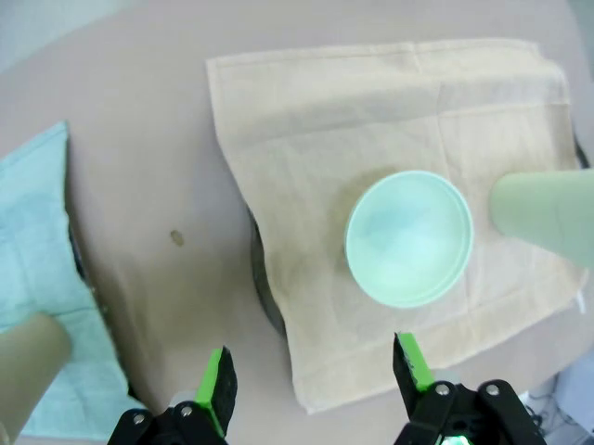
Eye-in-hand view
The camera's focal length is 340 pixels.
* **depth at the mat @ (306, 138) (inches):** 11
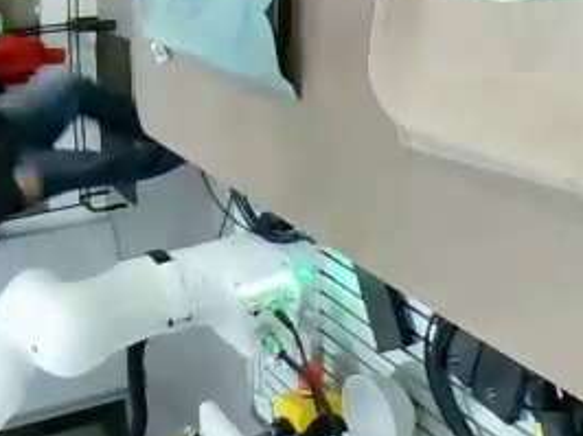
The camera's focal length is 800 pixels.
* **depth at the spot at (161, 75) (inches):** 43
